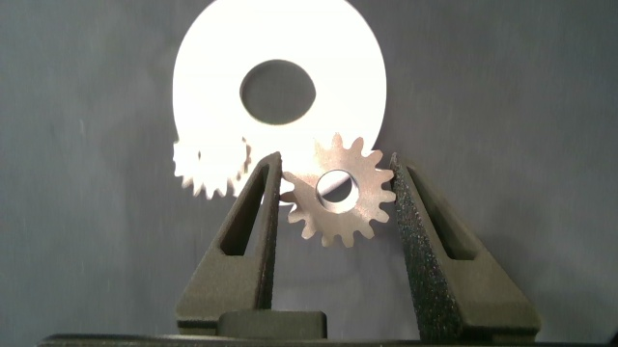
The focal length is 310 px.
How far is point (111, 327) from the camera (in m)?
0.21
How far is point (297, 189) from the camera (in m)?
0.11
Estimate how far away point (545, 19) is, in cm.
20.0
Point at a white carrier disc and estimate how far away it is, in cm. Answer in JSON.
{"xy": [280, 87], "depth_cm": 20.4}
